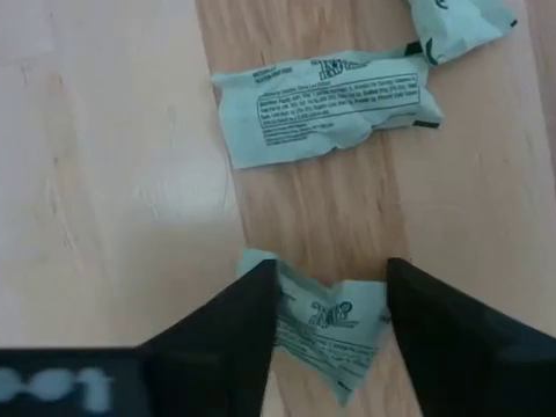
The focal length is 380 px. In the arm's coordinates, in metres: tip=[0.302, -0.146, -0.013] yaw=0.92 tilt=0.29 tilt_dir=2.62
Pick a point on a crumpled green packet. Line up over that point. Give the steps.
Crumpled green packet: pixel (320, 328)
Spot straight below the gripper: (336, 278)
Gap right in the picture ≈ -0.005 m
Gap up in the picture ≈ -0.013 m
Picture right, in the arm's axes = (cos(yaw), sin(yaw)) = (cos(0.92), sin(0.92)) = (0.606, 0.796)
Picture up, in the arm's axes = (-sin(yaw), cos(yaw)) = (-0.796, 0.606)
Move = gap right × picture right + gap up × picture up = -0.005 × (0.606, 0.796) + (-0.013) × (-0.796, 0.606) = (0.007, -0.012) m
Goal = tip + move = (0.302, -0.146) + (0.007, -0.012) = (0.309, -0.158) m
Length of the move = √(0.007² + (-0.012)²) = 0.014 m
Lined up already (within 0.02 m)? 0.014 < 0.02, so yes
